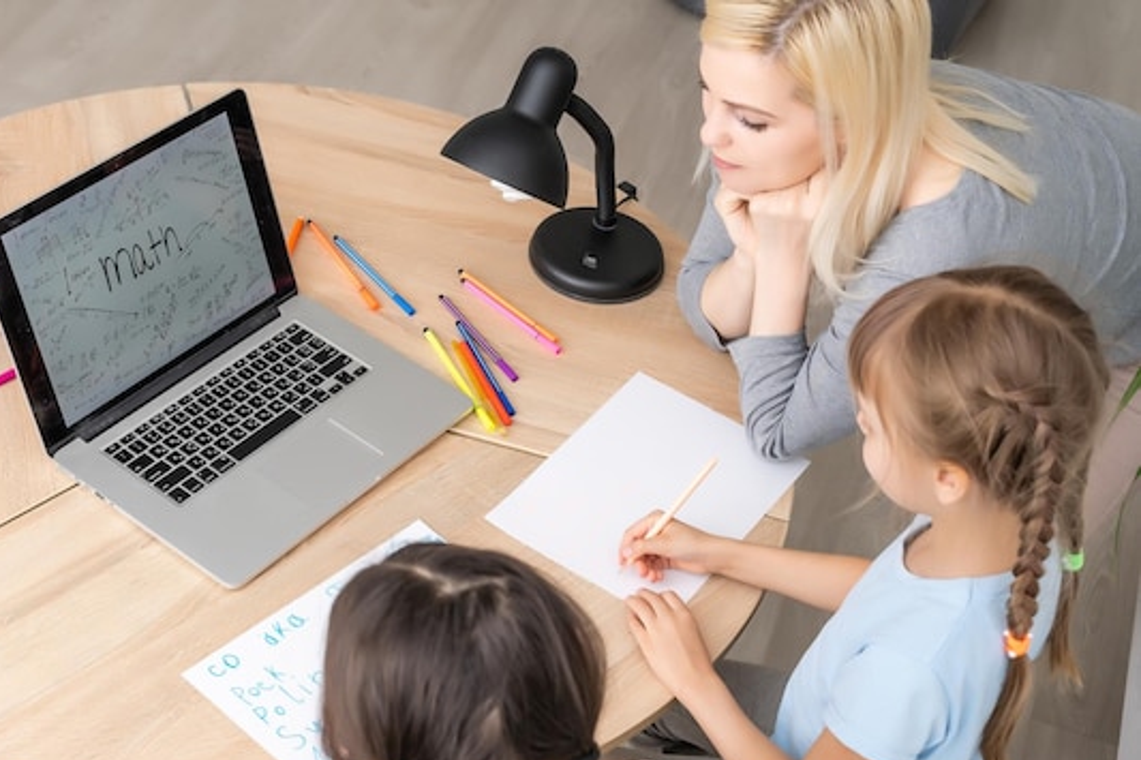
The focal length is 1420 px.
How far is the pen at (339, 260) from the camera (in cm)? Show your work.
Edges: (309, 219), (379, 312)
Physical size across the line of sight ≈ 13.2 cm
Size in pixels = √((379 − 309)² + (312 − 219)²) = 116 px
Distance = focal length × physical size / size in pixels = 1420 × 13.2 / 116 = 161.6 cm
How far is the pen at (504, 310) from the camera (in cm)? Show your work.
Edges: (457, 273), (562, 349)
Physical size across the line of sight ≈ 14.5 cm
Size in pixels = √((562 − 457)² + (349 − 273)²) = 130 px
Distance = focal length × physical size / size in pixels = 1420 × 14.5 / 130 = 158.4 cm
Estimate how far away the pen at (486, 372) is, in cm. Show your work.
Edges: (459, 320), (511, 424)
Physical size across the line of sight ≈ 12.3 cm
Size in pixels = √((511 − 459)² + (424 − 320)²) = 116 px
Distance = focal length × physical size / size in pixels = 1420 × 12.3 / 116 = 150.6 cm
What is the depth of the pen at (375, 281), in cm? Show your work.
Edges: (333, 236), (415, 315)
Physical size across the line of sight ≈ 12.8 cm
Size in pixels = √((415 − 333)² + (315 − 236)²) = 114 px
Distance = focal length × physical size / size in pixels = 1420 × 12.8 / 114 = 159.4 cm
